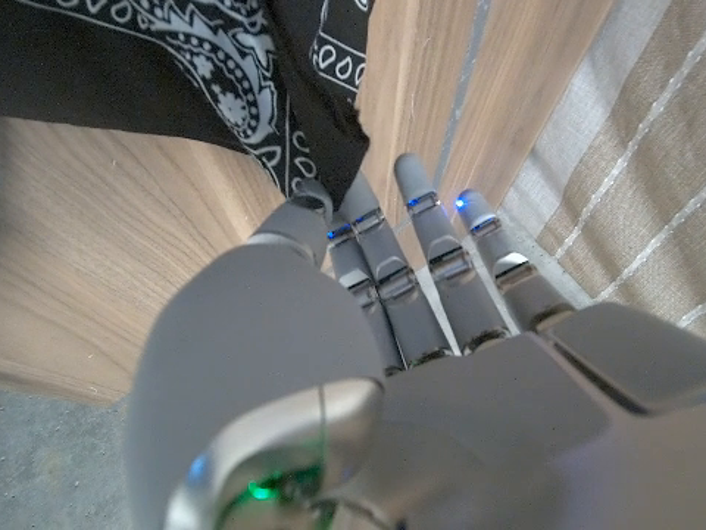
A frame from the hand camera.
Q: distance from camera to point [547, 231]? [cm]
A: Approximately 65.6 cm.
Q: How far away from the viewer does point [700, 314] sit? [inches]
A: Approximately 18.2 in.
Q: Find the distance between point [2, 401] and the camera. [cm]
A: Approximately 62.9 cm.
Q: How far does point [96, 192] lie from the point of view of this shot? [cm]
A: Approximately 20.7 cm.
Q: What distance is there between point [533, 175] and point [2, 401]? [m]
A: Approximately 1.056 m.
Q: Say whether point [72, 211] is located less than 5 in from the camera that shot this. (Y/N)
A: N.
